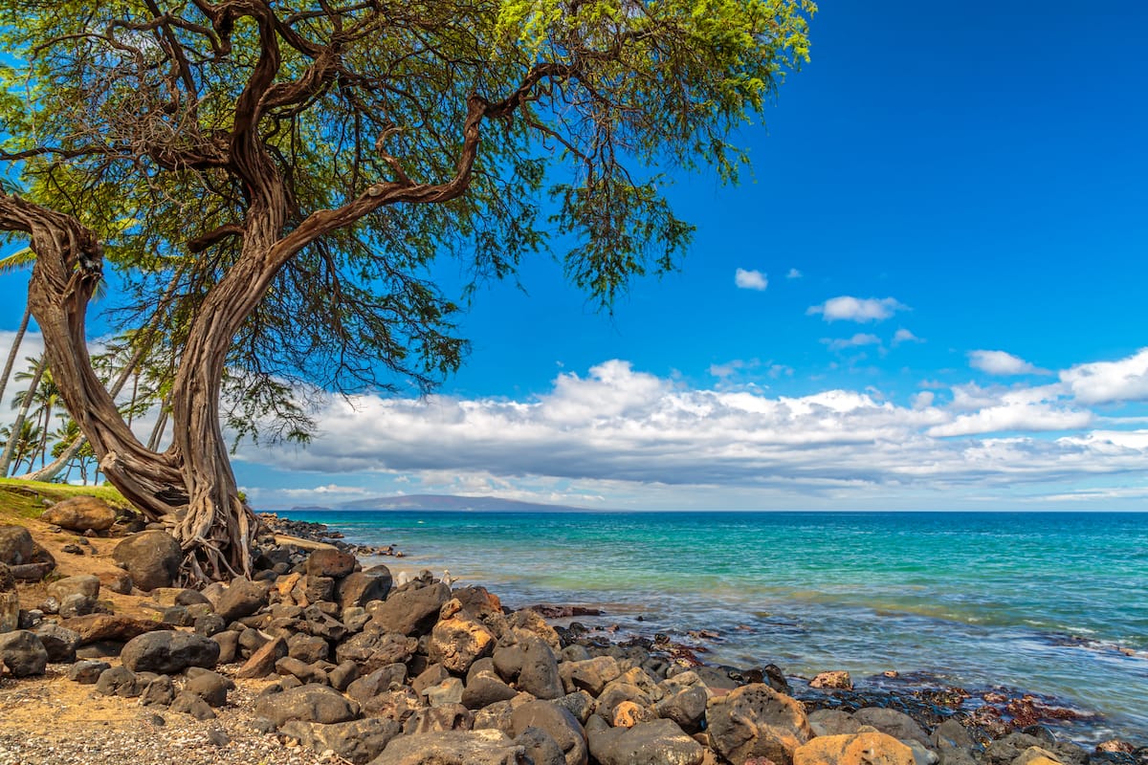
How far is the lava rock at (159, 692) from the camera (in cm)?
510.9
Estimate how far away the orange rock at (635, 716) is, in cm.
576.2
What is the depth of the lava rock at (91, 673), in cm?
522.3
